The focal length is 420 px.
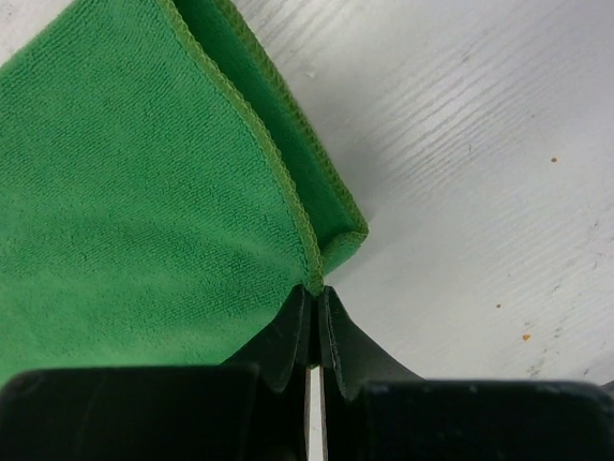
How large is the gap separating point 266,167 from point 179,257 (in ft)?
0.188

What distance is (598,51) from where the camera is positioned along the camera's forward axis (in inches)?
5.74

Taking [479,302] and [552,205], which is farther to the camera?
[479,302]

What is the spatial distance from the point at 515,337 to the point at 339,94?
0.458ft

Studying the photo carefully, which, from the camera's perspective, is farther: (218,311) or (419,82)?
(218,311)

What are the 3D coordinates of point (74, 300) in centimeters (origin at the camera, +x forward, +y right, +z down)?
(20.1, -11.1, 3.4)

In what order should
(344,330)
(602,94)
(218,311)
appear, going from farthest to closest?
(218,311) > (602,94) > (344,330)

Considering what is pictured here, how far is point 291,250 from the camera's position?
16.8 cm

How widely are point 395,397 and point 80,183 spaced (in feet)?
0.599

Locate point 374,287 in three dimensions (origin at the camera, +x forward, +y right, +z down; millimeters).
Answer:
(192, 31, 26)

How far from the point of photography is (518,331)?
0.641ft

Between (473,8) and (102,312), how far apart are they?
20.1cm

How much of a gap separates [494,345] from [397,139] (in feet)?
0.370

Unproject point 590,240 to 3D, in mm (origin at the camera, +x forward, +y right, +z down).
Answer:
(174, 120, 4)

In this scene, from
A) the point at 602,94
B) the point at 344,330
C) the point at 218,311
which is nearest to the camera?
the point at 344,330

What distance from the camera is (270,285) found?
0.178 m

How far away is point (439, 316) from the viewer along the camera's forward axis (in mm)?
195

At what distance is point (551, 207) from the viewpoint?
0.170m

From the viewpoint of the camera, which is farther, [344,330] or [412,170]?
[412,170]

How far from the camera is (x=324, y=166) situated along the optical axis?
166 mm

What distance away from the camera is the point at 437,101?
0.517ft

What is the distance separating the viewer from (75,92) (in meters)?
0.164

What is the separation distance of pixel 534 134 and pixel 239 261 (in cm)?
12.7
